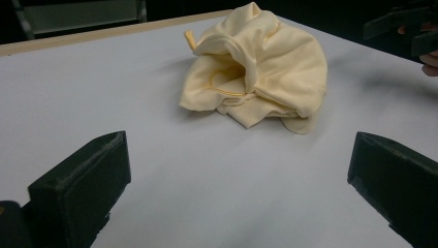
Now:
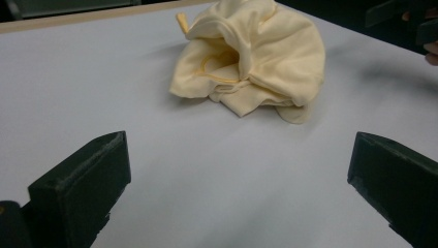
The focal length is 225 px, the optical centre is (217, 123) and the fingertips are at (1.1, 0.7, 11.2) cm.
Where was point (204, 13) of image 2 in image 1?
[210, 31]
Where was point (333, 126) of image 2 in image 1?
[336, 136]
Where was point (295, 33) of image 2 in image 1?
[298, 48]
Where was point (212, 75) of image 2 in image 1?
[219, 89]
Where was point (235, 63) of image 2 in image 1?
[241, 77]
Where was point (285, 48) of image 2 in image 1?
[289, 61]
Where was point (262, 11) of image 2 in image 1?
[266, 29]
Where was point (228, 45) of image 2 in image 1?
[235, 61]
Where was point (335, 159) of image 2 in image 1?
[338, 167]
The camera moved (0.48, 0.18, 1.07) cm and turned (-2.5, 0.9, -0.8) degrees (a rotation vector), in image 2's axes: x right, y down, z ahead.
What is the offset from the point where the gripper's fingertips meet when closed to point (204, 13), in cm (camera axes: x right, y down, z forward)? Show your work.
Same point in image 1: (210, 31)
Lens distortion: small
Without the rotation = (210, 31) rotated by (2.5, -0.9, 0.8) degrees = (208, 19)
Disparity in y = 19 - 13 = 6 px, too small to triangulate
Depth ≈ 28.3 cm
Right of the camera ≈ -1.8 cm
Down from the camera ≈ -13.9 cm
Offset = (right, down, depth) - fingertips = (-1.8, -13.9, 28.3) - (1.1, 0.7, 11.2) = (-2.9, -14.6, 17.1) cm
Would closing now pinch that exact spot? no
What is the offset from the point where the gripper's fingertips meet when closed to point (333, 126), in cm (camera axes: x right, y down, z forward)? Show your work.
Same point in image 1: (336, 136)
Lens distortion: small
Without the rotation = (336, 136) rotated by (2.5, -0.9, 0.8) degrees = (331, 128)
Disparity in x = 331 - 333 = -2 px, too small to triangulate
Depth ≈ 24.9 cm
Right of the camera = (x - centre x) × depth / focal length = (333 - 217) × 24.9 / 225 = 12.8 cm
Down from the camera = (y - centre y) × depth / focal length = (126 - 123) × 24.9 / 225 = 0.3 cm
Offset = (right, down, depth) - fingertips = (12.8, 0.3, 24.9) - (1.1, 0.7, 11.2) = (11.7, -0.4, 13.7) cm
Would closing now pinch that exact spot? no
